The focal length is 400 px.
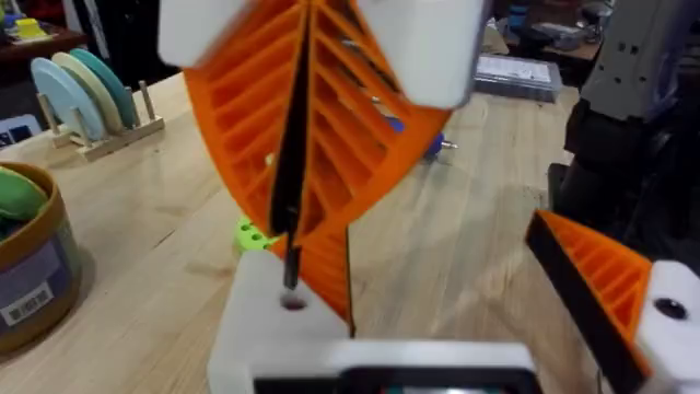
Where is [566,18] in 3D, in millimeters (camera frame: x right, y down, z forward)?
(752, -629, 1368)

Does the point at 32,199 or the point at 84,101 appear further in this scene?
the point at 84,101

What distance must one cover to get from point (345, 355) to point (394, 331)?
24.7 cm

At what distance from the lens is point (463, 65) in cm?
10.3

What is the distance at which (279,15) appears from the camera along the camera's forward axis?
124 millimetres

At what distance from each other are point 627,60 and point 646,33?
2.6cm

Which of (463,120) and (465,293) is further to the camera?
(463,120)

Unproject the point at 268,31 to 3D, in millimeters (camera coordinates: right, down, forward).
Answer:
(-25, -54, 127)

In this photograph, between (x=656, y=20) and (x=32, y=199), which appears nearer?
(x=32, y=199)

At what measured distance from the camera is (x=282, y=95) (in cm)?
13.2

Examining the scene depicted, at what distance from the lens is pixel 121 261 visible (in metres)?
0.382

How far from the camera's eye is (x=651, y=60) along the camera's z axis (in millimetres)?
349

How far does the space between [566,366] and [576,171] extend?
223 millimetres

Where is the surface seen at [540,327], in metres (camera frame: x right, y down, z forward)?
(0.168, 0.109, 0.344)

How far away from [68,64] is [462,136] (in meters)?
0.551

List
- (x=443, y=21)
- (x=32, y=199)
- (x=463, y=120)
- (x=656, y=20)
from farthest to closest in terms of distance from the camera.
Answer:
(x=463, y=120), (x=656, y=20), (x=32, y=199), (x=443, y=21)

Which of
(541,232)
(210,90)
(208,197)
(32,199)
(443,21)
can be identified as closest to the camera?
(443,21)

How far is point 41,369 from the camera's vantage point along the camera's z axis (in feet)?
0.956

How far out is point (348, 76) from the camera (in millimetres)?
125

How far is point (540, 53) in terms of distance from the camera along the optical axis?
1.162m

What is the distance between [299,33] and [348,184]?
49mm

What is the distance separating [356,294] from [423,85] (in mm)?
281

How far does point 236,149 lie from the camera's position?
14.2 cm
